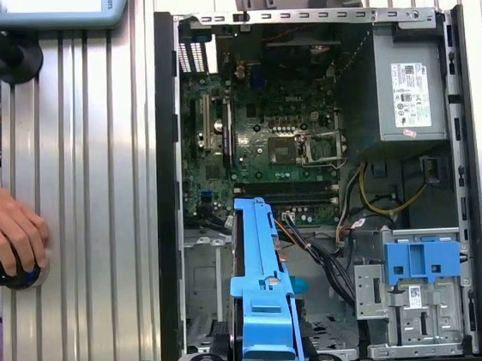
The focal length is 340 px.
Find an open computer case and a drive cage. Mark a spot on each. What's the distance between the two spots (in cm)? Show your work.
Open computer case: at (165, 255), depth ≈ 36.7 cm
Drive cage: at (412, 297), depth ≈ 37.7 cm
Offset across the image ≈ 27.7 cm
Depth offset = 37.7 − 36.7 = 1.0 cm
Total distance = √(offset across the image² + depth offset²) = √(27.7² + 1.0²) = 27.7 cm
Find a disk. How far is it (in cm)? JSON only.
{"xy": [262, 281], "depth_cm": 14.8}
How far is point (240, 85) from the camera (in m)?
0.538
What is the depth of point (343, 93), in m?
0.515
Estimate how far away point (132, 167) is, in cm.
55.0
